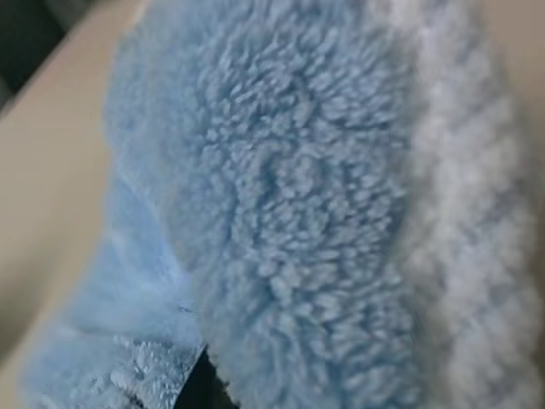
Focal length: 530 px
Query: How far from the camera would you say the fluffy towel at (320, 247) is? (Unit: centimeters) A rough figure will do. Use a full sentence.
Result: From the viewpoint of this photo, the fluffy towel at (320, 247) is 6 centimeters away.
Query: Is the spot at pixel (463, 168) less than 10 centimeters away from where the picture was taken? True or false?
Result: true
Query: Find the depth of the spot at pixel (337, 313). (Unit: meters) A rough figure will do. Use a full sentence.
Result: The camera is separated from the spot at pixel (337, 313) by 0.06 meters.
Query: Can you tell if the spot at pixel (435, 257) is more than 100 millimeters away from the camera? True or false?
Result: false
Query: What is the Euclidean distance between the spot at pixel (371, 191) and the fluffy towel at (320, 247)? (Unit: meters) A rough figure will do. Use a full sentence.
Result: distance from the spot at pixel (371, 191) to the fluffy towel at (320, 247) is roughly 0.01 meters
